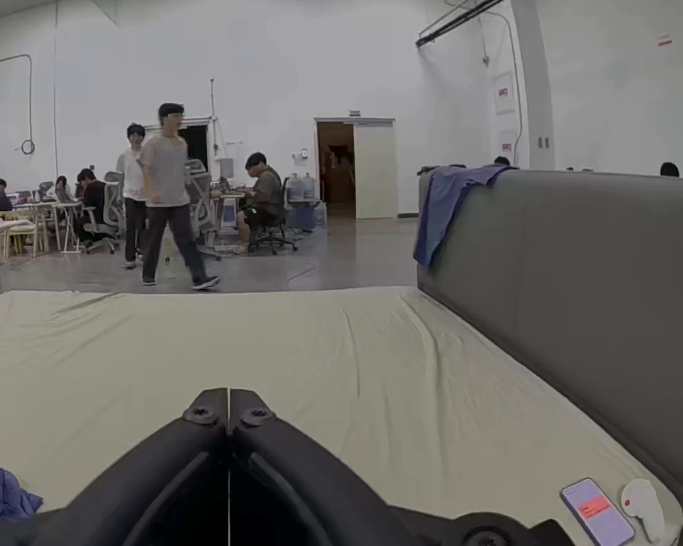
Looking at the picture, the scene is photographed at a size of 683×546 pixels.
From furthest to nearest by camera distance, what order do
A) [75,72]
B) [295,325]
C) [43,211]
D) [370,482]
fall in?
[75,72], [43,211], [295,325], [370,482]

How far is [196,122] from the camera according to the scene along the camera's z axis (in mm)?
6499

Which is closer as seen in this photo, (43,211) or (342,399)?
(342,399)

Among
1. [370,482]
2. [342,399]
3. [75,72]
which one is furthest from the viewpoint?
[75,72]

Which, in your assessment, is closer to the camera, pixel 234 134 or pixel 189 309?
pixel 189 309

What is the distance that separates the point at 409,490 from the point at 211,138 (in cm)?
728.2

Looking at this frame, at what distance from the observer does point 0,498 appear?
12.30 inches

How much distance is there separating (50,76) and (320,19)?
601.1cm

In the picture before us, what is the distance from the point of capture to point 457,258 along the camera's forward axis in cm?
132.5

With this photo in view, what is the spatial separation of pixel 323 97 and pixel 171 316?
22.363 ft

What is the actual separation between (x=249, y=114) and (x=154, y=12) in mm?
3070

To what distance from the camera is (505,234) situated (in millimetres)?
1051

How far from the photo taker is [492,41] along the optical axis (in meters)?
7.079

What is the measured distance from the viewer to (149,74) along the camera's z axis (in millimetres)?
5988

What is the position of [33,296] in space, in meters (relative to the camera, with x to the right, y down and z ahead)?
(-1.367, 0.148, 1.280)

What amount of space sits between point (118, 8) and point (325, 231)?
20.944 ft

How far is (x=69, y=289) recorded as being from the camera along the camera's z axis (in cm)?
287.6

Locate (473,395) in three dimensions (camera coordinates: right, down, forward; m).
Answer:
(0.335, 0.295, 0.872)

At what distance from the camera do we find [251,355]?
1038mm

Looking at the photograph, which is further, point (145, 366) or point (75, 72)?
point (75, 72)

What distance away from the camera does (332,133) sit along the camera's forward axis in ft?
24.327

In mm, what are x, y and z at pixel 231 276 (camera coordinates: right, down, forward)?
(-1117, 45, 3700)

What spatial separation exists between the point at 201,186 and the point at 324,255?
177.8 cm
